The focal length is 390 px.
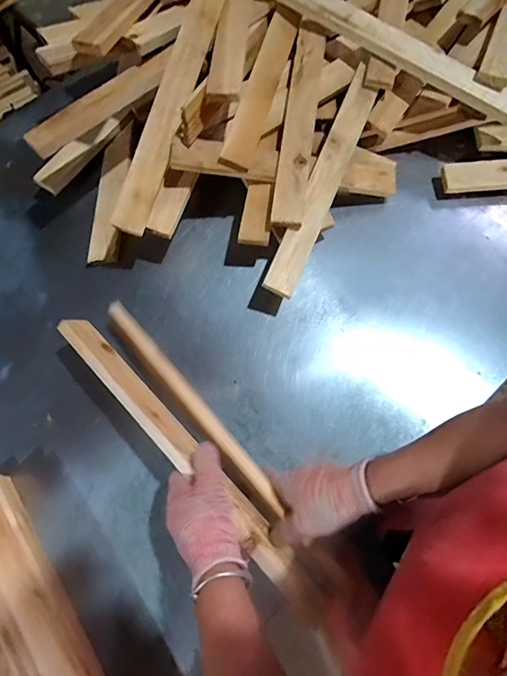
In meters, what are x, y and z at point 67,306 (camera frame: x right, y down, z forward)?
(-0.322, -0.055, 0.682)

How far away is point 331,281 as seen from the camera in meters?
0.682

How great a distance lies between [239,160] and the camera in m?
0.615

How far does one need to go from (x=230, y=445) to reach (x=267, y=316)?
23.5 cm

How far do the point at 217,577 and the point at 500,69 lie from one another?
840 mm

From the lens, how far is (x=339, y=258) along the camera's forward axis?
2.264 feet

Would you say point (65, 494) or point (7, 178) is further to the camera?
point (7, 178)

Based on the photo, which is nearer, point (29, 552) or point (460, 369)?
point (29, 552)

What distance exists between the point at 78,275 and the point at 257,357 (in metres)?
0.352

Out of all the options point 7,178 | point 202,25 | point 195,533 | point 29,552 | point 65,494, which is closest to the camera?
point 195,533

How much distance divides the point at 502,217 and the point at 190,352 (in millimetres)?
619

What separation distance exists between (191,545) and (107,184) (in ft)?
2.050

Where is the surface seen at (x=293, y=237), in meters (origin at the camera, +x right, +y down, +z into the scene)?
(0.063, -0.159, 0.622)

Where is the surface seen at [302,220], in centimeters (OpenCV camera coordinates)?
(7.7, -18.6, 62.4)

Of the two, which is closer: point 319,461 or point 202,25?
point 319,461

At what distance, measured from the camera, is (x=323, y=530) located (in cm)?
43.9

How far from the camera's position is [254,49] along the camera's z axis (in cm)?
68.1

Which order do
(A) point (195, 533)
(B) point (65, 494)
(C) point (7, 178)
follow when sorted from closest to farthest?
(A) point (195, 533) → (B) point (65, 494) → (C) point (7, 178)

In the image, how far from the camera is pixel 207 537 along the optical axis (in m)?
0.413

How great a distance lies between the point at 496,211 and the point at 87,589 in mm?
923

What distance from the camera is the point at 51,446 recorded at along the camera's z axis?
23.95 inches

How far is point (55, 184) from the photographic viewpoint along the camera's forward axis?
71.6cm

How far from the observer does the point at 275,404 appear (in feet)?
1.999
